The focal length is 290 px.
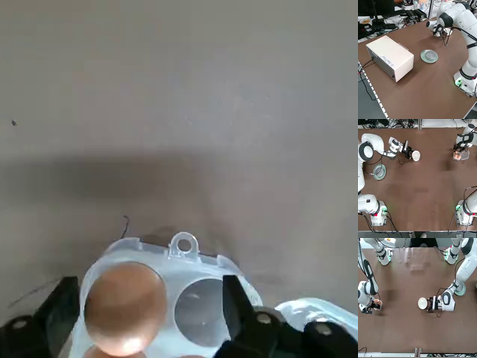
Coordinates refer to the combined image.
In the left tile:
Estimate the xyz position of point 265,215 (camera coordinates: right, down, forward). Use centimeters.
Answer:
(5.6, 2.4, 18.8)

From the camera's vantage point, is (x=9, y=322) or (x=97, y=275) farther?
(x=97, y=275)

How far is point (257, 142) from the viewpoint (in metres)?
0.184

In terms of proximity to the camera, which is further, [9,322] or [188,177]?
[188,177]

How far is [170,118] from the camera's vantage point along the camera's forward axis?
18.1cm

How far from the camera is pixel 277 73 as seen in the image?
18.0 cm

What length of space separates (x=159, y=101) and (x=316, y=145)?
0.335 ft

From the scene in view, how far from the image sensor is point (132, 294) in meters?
0.140

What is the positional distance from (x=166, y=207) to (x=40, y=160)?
0.086 m

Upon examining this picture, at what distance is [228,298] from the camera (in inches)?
5.08

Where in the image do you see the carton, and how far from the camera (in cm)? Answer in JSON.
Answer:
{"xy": [175, 298], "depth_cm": 15.9}

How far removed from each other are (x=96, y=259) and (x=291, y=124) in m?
0.152

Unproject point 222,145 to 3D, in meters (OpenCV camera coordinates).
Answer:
(0.027, -0.021, 0.184)

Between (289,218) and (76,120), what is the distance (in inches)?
5.90

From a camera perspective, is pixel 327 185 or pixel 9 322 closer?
pixel 9 322

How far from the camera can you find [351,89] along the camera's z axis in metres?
0.182

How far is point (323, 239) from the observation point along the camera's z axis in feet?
0.625

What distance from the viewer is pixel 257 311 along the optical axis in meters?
0.106
